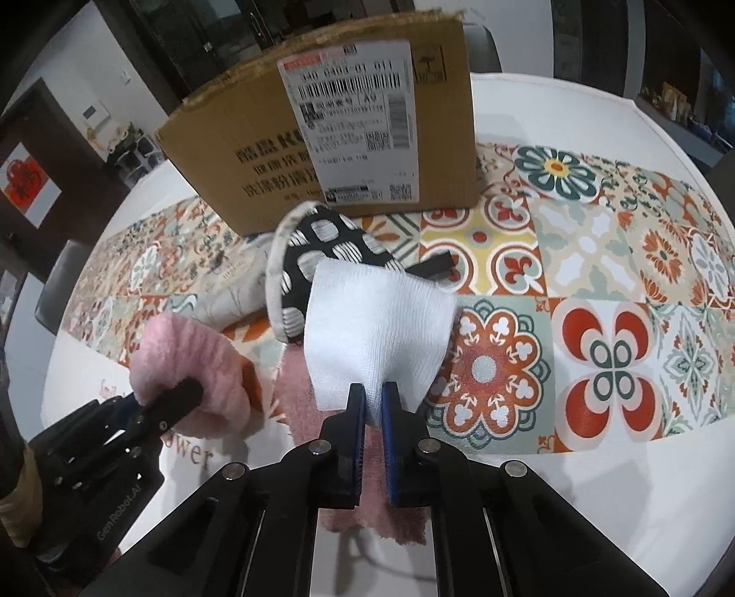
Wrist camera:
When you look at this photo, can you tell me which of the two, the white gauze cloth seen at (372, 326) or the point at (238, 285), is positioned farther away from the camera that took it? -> I'd go with the point at (238, 285).
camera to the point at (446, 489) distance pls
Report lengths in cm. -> 5.9 centimeters or so.
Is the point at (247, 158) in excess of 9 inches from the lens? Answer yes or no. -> no
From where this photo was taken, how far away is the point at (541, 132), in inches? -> Its depth is about 9.3 inches.
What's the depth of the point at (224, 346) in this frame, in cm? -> Depth: 15.8 centimeters.
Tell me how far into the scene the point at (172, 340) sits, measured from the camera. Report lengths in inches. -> About 4.9 inches from the camera.
